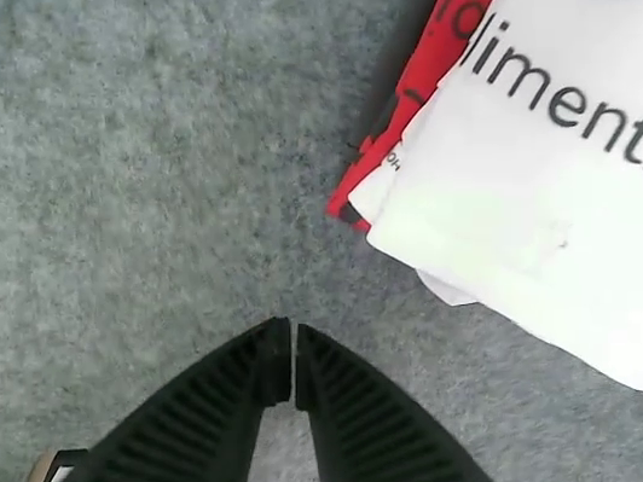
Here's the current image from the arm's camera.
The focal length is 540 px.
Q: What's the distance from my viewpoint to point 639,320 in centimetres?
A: 18 centimetres
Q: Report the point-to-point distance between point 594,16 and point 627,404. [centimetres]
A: 20 centimetres
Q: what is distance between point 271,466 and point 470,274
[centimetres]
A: 15 centimetres
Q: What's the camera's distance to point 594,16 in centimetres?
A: 17 centimetres
